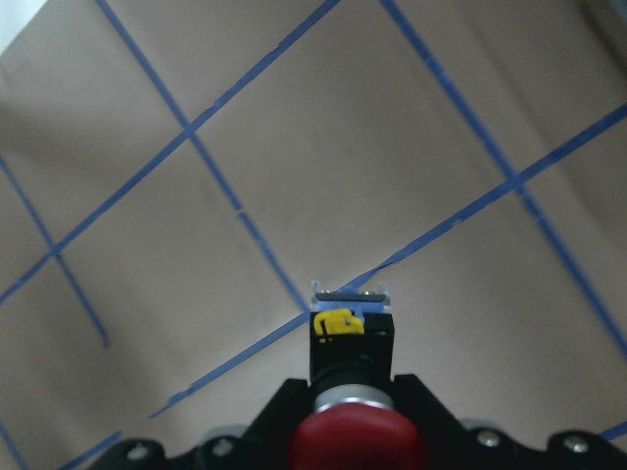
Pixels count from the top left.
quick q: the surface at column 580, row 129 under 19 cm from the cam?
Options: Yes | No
No
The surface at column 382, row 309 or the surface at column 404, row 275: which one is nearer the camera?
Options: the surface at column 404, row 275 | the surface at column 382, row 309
the surface at column 382, row 309
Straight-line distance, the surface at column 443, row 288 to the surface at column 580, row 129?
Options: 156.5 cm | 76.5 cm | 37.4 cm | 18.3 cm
18.3 cm
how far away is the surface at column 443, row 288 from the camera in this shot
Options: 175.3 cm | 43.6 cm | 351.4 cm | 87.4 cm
43.6 cm
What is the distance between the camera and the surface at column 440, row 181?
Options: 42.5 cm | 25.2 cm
42.5 cm
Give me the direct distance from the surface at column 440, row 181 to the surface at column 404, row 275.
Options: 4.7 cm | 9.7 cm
9.7 cm
